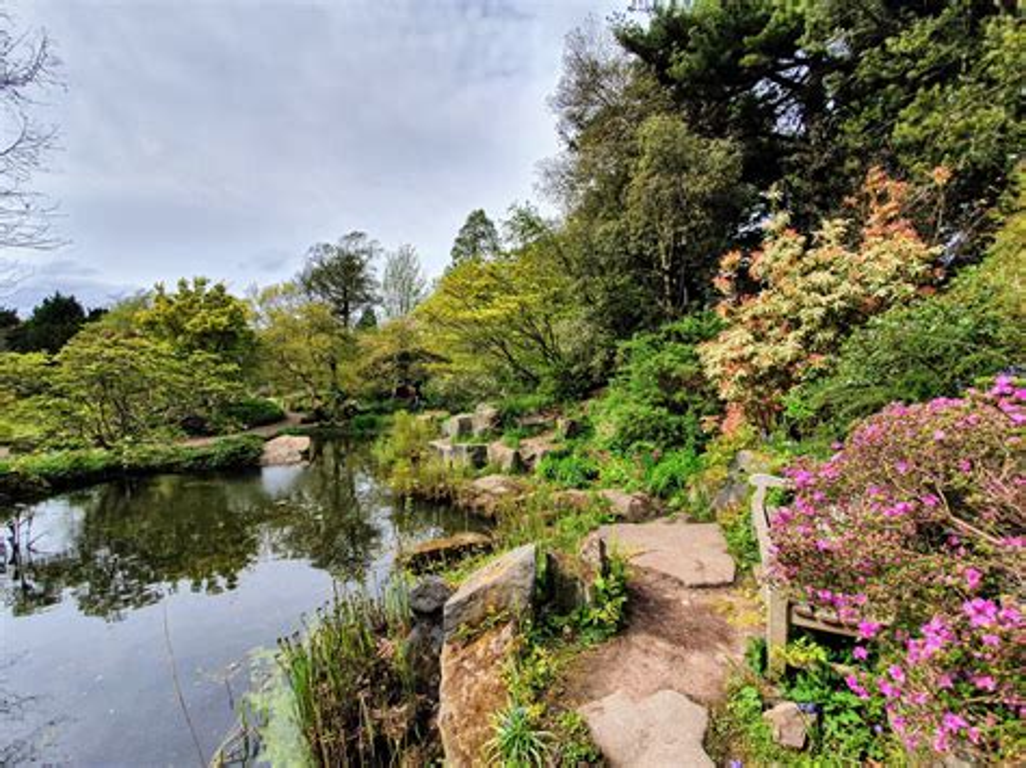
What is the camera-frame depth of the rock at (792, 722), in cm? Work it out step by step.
Edge pixels: (762, 715), (810, 734)
Actual size across the line of sight ≈ 22.8 cm
Size in the image = √((810 - 762)² + (734 - 715)²) = 52 px
Focal length ≈ 440 px
Depth = focal length × actual size / size in the image = 440 × 22.8 / 52 = 192.9 cm
